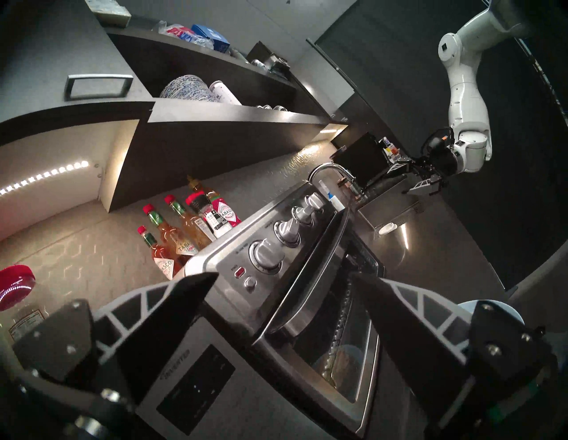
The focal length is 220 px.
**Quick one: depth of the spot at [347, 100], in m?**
2.532 meters

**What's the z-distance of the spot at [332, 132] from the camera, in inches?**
92.0 inches

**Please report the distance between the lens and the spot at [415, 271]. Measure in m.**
0.509 meters

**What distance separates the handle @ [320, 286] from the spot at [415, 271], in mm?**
382 millimeters

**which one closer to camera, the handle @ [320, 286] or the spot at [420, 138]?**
the handle @ [320, 286]

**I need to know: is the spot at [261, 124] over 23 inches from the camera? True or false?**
true

